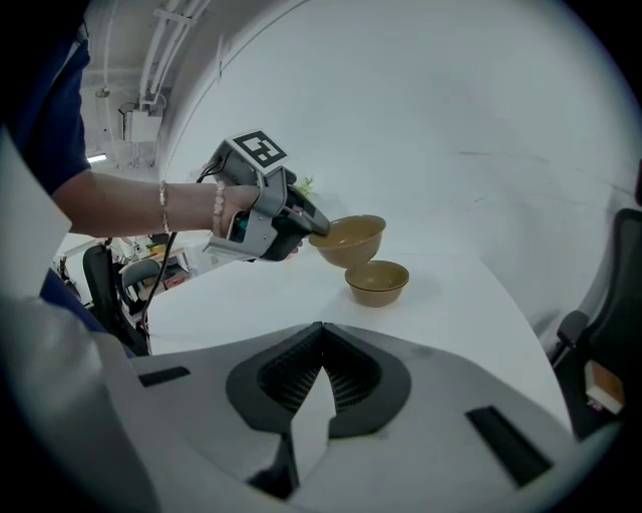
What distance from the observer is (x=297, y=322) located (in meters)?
0.248

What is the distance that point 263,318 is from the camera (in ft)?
0.863

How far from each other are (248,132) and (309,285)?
32.1cm

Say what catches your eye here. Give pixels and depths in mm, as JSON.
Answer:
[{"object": "white table", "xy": [451, 302], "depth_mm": 225}]

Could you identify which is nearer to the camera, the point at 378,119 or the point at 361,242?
the point at 361,242

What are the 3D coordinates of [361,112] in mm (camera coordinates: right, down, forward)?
(122, -450, 380)

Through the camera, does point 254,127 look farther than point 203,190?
Yes

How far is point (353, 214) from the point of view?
517 mm

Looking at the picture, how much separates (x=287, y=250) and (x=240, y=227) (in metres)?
0.086

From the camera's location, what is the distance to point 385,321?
0.223 m

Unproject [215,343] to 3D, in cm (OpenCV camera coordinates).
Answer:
(-18.5, 15.6, 20.2)

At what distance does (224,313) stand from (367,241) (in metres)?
0.323

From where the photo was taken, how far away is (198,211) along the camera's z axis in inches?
5.25

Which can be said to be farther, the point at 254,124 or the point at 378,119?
the point at 254,124

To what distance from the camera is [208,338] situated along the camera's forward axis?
0.211 metres

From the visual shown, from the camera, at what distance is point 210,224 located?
144mm

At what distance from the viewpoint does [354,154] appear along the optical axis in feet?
1.459

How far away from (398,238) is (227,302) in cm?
52.5
